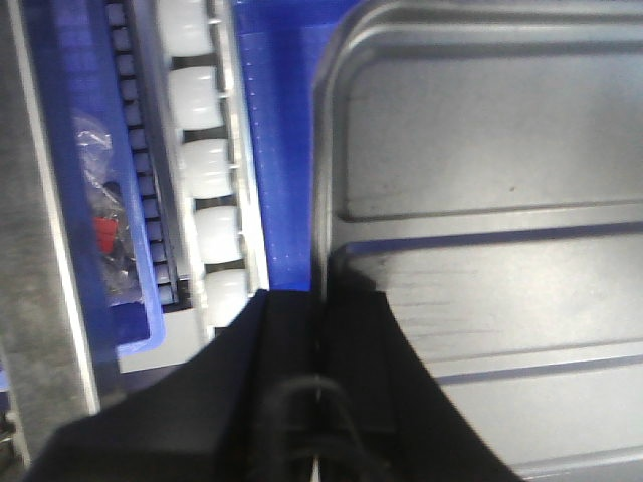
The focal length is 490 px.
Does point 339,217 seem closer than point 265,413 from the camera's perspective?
No

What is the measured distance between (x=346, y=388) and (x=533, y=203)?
7.2cm

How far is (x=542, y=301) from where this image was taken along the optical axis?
135mm

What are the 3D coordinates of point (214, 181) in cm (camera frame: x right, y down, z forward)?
(-4.7, -1.9, 24.7)

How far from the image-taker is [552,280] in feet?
0.439

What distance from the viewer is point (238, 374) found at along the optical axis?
7.9cm

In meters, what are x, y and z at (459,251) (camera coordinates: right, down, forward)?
(0.038, 0.008, 0.125)

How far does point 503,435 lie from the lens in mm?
150

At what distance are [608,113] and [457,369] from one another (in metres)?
0.076

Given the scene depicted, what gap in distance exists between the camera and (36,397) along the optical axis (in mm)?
219

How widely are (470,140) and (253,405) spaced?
0.241 ft

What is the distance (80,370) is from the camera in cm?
22.2

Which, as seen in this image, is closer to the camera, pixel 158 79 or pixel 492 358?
pixel 492 358

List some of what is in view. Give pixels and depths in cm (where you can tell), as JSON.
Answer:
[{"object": "tray", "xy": [483, 151], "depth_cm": 11.4}, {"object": "small plastic bag", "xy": [106, 230]}]

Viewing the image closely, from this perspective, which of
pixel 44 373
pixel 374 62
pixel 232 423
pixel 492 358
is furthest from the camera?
pixel 44 373

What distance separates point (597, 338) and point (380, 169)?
8.6cm

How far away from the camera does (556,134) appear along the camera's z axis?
4.55 inches

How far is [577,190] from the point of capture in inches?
4.83
